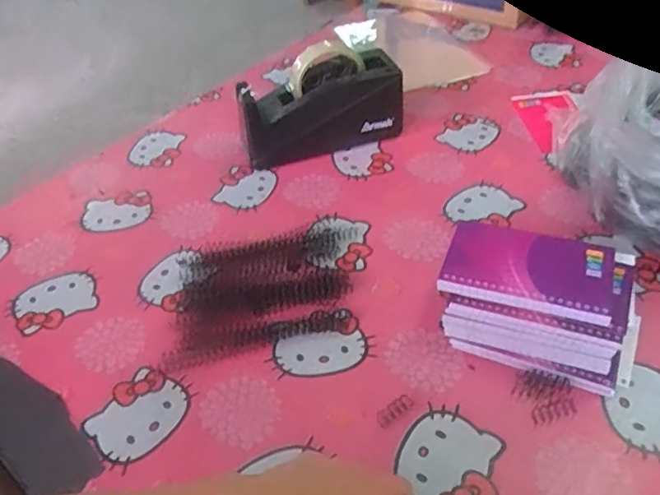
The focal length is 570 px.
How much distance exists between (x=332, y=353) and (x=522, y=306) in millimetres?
166

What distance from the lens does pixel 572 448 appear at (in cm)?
42.6

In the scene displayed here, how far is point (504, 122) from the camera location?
0.76 m

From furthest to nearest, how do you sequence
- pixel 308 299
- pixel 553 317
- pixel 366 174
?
1. pixel 366 174
2. pixel 308 299
3. pixel 553 317

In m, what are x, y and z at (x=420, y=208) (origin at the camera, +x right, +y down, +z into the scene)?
(0.103, -0.044, 0.647)

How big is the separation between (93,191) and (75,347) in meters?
0.25

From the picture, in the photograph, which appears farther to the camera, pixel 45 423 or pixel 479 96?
pixel 479 96

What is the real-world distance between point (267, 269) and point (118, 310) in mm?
152

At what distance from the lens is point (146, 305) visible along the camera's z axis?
22.33 inches

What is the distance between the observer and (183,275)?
23.16 inches

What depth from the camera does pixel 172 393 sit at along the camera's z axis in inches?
19.17

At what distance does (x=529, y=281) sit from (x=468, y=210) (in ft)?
0.63

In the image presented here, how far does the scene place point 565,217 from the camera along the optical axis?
0.61 meters

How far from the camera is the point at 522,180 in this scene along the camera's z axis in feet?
2.19

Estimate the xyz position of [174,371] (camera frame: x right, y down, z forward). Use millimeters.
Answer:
(-137, 108, 500)

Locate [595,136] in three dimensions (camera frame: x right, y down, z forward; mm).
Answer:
(279, -117, 600)

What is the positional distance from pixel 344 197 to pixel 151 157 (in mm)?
285

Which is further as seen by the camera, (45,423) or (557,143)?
(557,143)

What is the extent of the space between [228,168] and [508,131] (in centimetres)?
36.7

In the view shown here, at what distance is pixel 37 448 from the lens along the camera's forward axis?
45.6cm

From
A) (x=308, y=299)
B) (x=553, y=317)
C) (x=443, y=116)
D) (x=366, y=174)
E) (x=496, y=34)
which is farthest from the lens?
(x=496, y=34)

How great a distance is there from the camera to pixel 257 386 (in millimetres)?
487

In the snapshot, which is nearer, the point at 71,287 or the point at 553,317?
the point at 553,317
